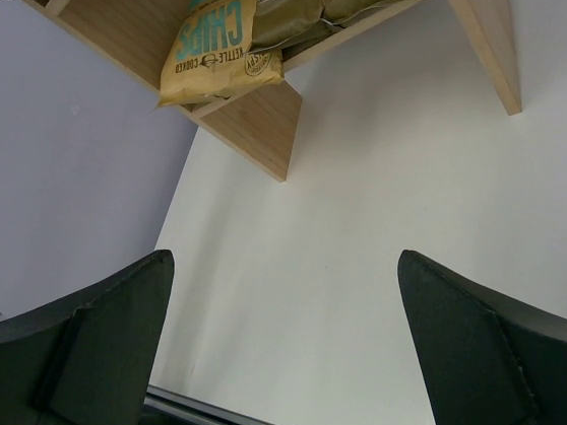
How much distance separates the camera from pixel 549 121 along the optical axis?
443 mm

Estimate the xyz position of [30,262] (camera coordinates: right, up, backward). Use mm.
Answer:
(-509, -100, -800)

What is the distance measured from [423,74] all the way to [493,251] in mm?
315

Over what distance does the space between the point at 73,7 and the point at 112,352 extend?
0.512 m

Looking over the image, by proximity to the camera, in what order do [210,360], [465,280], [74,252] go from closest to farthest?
[465,280], [210,360], [74,252]

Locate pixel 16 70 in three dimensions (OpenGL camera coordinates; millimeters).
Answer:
(-553, 295, -819)

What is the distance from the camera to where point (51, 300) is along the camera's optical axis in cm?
81.9

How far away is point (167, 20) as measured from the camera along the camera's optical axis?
57.2 centimetres

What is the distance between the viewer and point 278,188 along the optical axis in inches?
28.64

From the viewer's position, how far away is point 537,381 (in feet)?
0.220

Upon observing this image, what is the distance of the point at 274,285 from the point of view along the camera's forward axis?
2.050 feet

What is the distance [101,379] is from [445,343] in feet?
0.287

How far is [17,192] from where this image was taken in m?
0.796

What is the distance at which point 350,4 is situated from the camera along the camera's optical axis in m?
0.358

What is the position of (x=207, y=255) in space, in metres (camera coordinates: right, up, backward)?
(-0.149, -0.084, -0.786)

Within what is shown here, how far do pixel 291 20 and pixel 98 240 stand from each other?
71.6 centimetres

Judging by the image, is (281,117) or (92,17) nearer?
(92,17)

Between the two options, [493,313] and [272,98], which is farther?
[272,98]

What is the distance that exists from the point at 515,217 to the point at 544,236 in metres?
0.036

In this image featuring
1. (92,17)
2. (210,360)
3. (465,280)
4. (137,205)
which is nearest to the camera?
(465,280)

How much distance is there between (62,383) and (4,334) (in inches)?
0.57

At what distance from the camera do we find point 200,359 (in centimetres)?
66.7

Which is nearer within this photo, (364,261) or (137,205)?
(364,261)
